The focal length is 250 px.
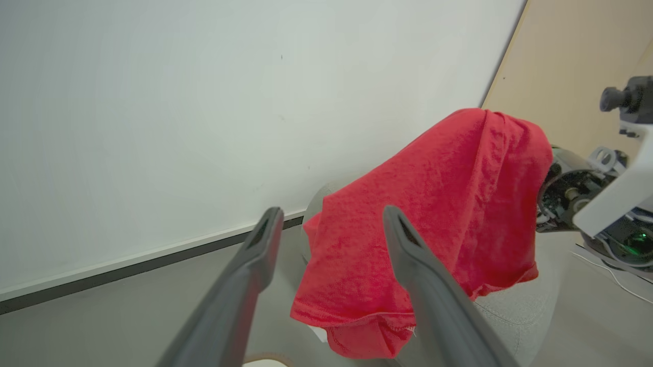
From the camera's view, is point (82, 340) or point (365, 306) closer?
point (365, 306)

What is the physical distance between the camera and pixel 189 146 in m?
0.604

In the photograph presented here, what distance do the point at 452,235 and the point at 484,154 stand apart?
68 mm

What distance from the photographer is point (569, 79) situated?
90.2cm

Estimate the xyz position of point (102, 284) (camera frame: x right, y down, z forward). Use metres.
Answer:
(-0.584, 0.231, 0.615)

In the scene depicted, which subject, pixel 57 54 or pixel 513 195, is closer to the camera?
pixel 513 195

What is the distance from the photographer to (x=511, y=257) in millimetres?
205

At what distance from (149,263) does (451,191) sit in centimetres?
80.1

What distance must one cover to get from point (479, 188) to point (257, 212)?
0.740m

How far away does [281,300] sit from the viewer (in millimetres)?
733

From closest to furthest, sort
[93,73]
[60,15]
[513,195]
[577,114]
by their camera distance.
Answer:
[513,195] → [60,15] → [93,73] → [577,114]

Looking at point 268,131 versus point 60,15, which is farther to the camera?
point 268,131

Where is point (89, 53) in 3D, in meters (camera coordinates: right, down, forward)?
(-0.429, -0.254, 0.418)

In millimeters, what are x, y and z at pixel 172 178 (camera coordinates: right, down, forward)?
(-387, -42, 611)

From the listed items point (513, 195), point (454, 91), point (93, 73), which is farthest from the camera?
point (454, 91)

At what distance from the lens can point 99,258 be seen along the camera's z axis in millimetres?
582

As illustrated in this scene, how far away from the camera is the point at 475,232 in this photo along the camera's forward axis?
202 mm

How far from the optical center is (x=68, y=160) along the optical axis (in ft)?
1.525

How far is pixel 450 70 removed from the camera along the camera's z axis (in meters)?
1.171

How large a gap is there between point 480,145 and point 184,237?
2.491 ft

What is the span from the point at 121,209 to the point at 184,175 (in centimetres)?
15.9

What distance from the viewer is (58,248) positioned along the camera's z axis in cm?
51.5

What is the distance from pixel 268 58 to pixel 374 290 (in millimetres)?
636
